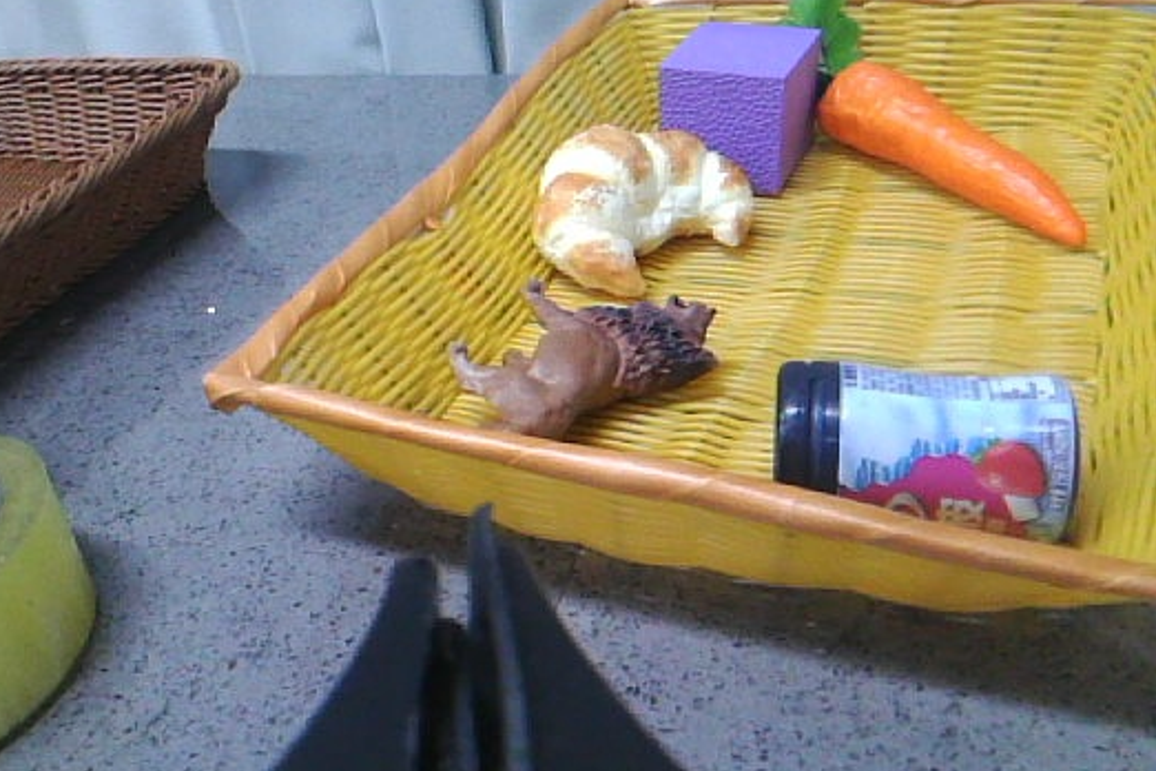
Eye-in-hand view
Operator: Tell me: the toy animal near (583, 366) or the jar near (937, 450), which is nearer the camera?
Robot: the jar
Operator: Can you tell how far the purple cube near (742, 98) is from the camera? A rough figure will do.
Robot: 50 centimetres
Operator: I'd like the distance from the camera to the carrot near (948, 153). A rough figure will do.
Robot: 48 centimetres
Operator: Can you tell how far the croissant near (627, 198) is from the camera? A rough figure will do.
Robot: 47 centimetres
